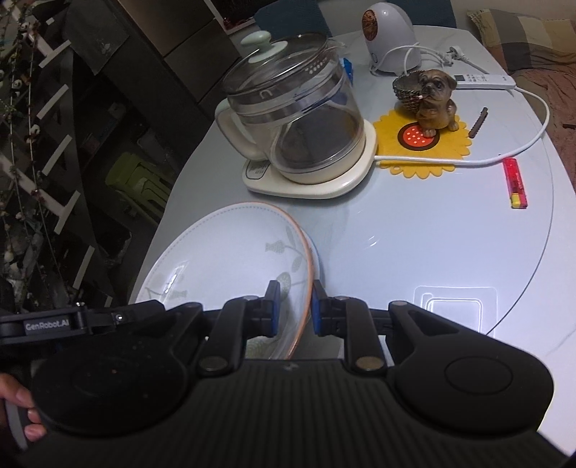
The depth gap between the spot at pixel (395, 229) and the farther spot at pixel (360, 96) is 185 millimetres.
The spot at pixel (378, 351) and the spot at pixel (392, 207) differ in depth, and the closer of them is the spot at pixel (378, 351).
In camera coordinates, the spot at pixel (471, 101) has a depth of 376 millimetres.
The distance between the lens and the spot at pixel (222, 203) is 513 millimetres.
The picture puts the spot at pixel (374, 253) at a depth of 322 millimetres.
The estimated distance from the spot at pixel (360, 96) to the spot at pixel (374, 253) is 361 millimetres.
